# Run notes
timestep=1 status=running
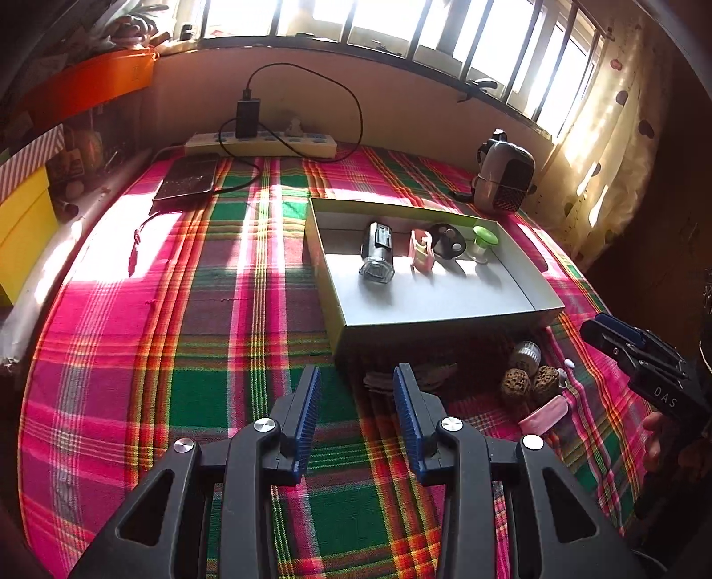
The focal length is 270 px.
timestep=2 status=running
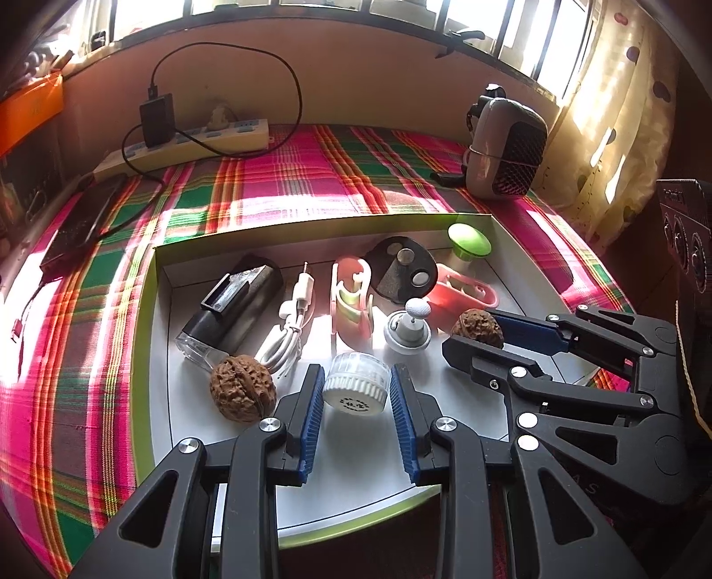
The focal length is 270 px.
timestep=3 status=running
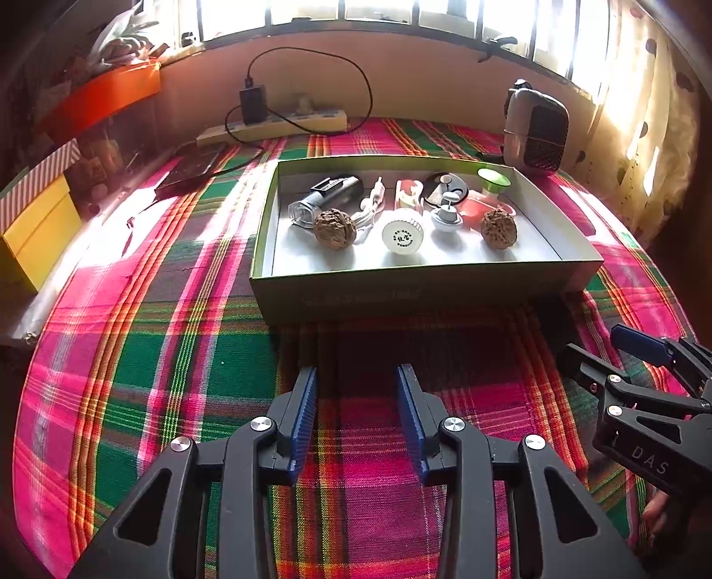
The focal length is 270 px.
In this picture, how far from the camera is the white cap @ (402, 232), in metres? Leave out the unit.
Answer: 0.170
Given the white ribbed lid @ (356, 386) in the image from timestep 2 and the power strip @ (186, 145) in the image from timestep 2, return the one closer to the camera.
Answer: white ribbed lid
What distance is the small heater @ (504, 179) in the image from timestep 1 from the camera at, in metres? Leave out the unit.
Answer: 0.365
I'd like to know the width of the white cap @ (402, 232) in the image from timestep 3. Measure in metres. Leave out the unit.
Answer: 0.026
